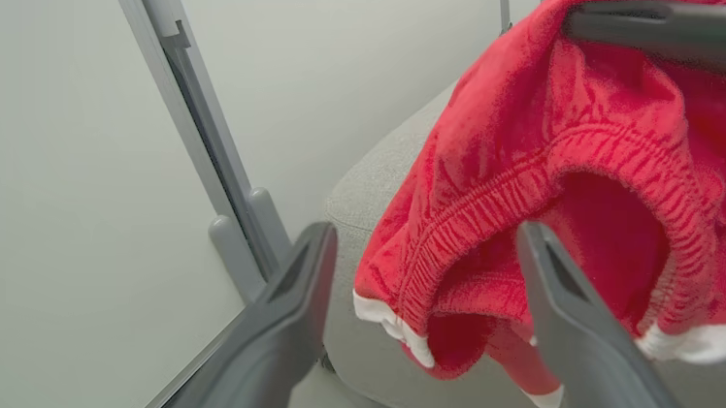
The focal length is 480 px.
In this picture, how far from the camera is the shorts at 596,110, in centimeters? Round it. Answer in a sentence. The z-distance from the camera to the shorts at 596,110 is 13 cm.
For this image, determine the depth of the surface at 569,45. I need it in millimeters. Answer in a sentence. The distance between the lens and the surface at 569,45 is 136 mm.
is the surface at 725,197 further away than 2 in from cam yep
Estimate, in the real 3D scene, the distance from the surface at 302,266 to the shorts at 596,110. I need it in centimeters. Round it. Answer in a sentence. The actual distance between the surface at 302,266 and the shorts at 596,110 is close to 9 cm.
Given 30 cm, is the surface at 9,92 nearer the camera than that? nope
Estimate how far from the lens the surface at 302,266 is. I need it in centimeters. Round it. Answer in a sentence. The camera sees the surface at 302,266 at a depth of 10 cm.
